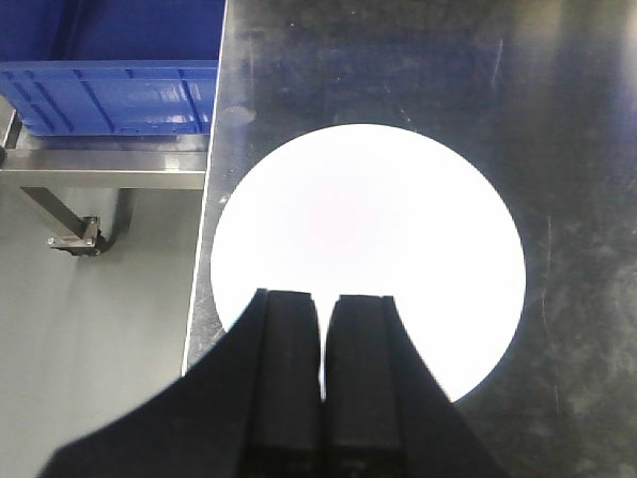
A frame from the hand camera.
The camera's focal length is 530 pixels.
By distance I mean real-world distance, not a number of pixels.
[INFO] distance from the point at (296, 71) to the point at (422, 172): 12.7 cm
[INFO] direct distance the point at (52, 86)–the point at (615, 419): 75.0 cm
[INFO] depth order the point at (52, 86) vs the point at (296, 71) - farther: The point at (52, 86)
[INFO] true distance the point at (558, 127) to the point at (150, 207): 107.9 cm
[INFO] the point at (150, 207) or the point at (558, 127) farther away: The point at (150, 207)
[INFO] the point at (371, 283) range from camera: 33.4 cm
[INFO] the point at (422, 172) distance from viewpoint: 35.8 cm
